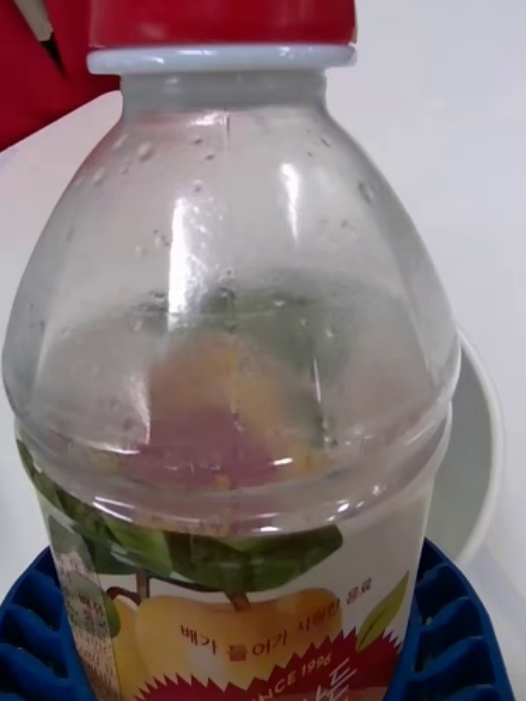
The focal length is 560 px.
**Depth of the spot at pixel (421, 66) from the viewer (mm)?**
683mm.

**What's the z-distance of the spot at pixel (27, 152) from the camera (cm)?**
70.6cm.

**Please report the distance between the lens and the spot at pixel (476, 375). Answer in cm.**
28.1cm.

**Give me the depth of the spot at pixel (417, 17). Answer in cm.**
72.0cm.

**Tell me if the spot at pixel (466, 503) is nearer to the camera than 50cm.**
Yes.

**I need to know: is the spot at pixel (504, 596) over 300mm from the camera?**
Yes.

